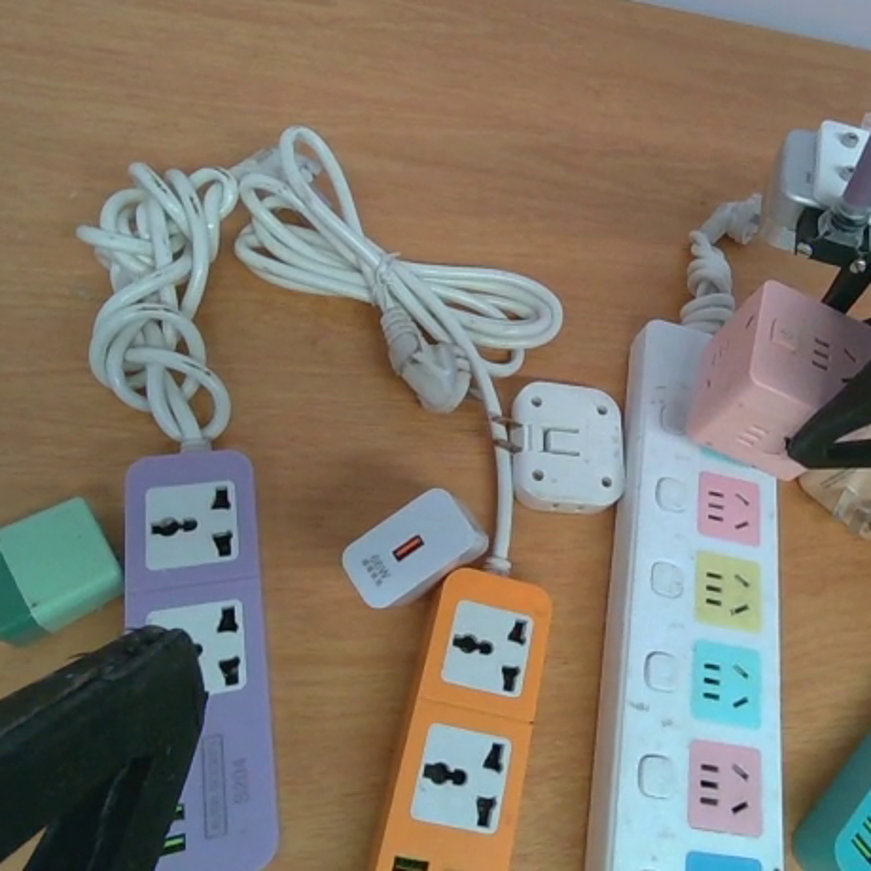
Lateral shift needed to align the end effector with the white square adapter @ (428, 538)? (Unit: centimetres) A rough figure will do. To line the gripper up with the white square adapter @ (428, 538), it needs to move 5 centimetres to the left.
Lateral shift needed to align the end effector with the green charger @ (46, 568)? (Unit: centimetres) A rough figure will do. To line the gripper up with the green charger @ (46, 568), it needs to move 19 centimetres to the left.
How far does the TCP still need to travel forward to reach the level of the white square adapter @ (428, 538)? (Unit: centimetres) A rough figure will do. In the pointing direction, the distance still to close between the jaws and the white square adapter @ (428, 538) is 17 centimetres.
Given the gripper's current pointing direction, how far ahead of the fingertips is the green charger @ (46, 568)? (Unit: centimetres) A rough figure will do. Looking down the gripper's axis, the fingertips are behind the green charger @ (46, 568) by 15 centimetres.
